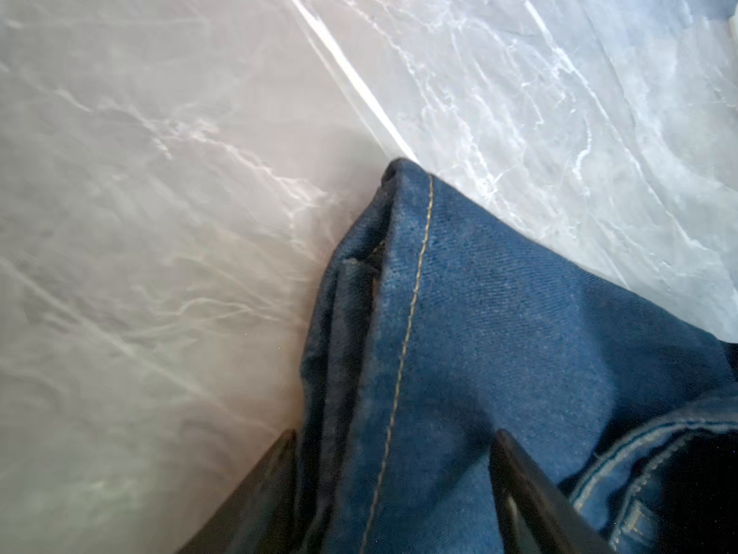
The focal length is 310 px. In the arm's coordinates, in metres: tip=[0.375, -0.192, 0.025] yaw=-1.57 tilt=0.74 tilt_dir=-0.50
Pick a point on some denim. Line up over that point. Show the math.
Denim: pixel (492, 312)
Going straight down, the gripper lands at: (394, 451)
Offset right in the picture ~ 0.035 m
Offset up in the picture ~ 0.040 m
Picture right, in the arm's axes = (cos(yaw), sin(yaw)) = (cos(-1.57), sin(-1.57)) = (0.001, -1.000)
Picture up, in the arm's axes = (-sin(yaw), cos(yaw)) = (1.000, 0.001)
Move = offset right * picture right + offset up * picture up = 0.035 * (0.001, -1.000) + 0.040 * (1.000, 0.001) = (0.040, -0.035) m
Goal = tip + move = (0.375, -0.192) + (0.040, -0.035) = (0.415, -0.227) m
Distance to move = sqrt(0.040**2 + (-0.035)**2) = 0.053 m
Lined up to begin with (within 0.02 m)? 0.053 >= 0.02, so no
